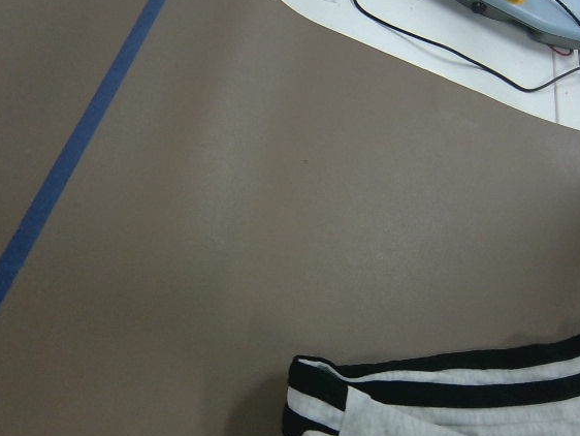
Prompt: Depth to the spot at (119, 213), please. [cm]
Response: 24.3

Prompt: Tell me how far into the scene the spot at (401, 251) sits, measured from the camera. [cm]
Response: 28.6

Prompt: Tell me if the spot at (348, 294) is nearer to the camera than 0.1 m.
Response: no

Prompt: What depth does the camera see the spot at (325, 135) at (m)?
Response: 0.306

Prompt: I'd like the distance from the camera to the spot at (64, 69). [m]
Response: 0.269

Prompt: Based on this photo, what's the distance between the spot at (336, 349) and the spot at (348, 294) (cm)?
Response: 3.1

